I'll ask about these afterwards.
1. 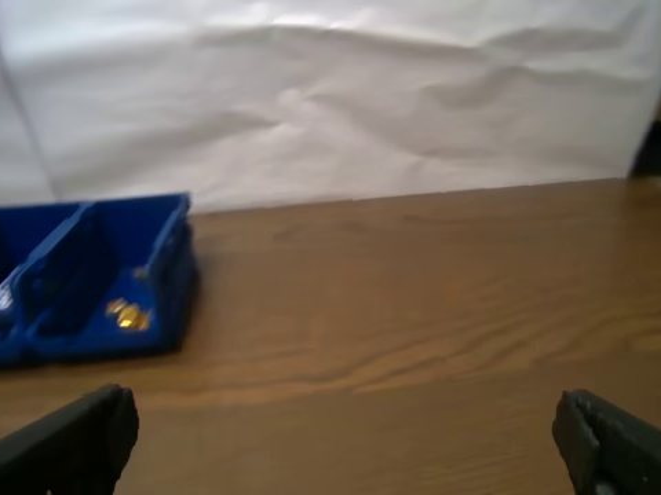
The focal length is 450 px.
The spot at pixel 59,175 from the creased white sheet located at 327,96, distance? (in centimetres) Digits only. 34.5
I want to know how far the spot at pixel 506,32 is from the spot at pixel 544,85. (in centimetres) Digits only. 9.1
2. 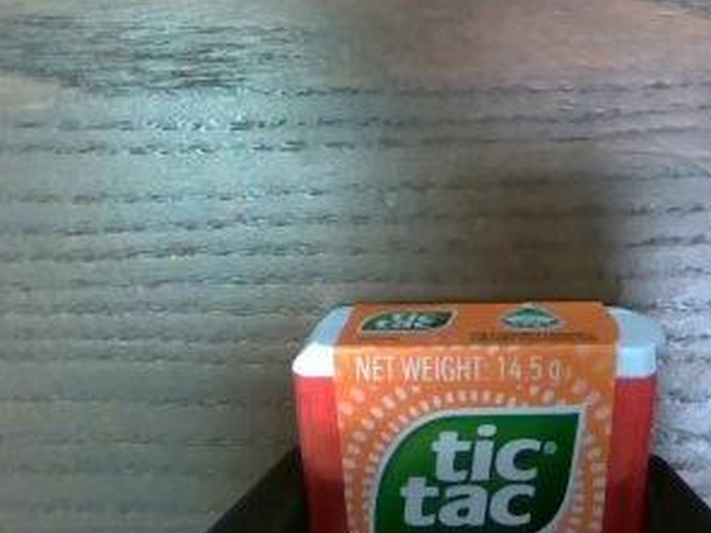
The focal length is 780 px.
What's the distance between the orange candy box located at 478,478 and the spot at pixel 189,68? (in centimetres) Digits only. 5.7
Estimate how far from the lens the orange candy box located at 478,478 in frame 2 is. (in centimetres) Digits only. 8.0
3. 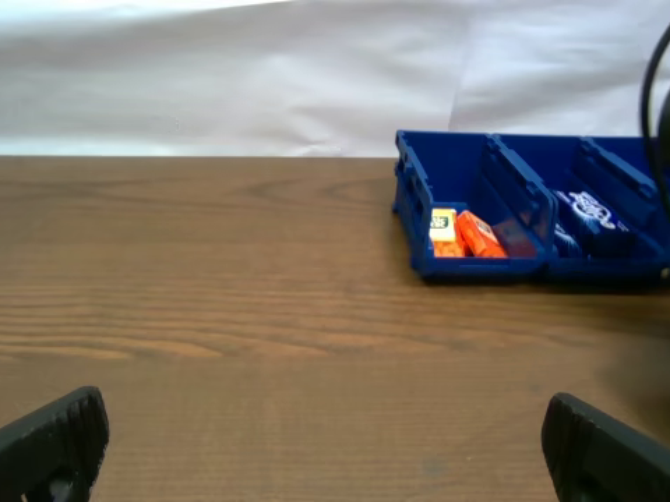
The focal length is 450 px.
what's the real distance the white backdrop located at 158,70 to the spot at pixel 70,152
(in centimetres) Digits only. 17.1
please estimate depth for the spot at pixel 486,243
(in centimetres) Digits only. 40.3
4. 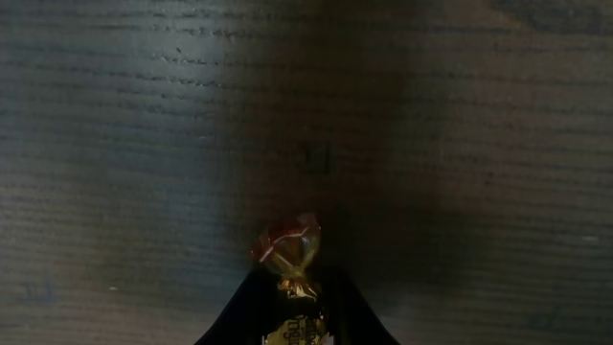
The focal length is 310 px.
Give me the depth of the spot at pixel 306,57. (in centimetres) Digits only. 7.4
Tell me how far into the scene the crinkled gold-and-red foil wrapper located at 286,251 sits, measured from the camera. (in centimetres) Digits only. 8.3
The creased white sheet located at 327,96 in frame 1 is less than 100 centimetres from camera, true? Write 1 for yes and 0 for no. 1
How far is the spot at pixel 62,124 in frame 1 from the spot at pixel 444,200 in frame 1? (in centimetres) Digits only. 48.5
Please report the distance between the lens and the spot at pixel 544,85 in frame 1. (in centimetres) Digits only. 57.7
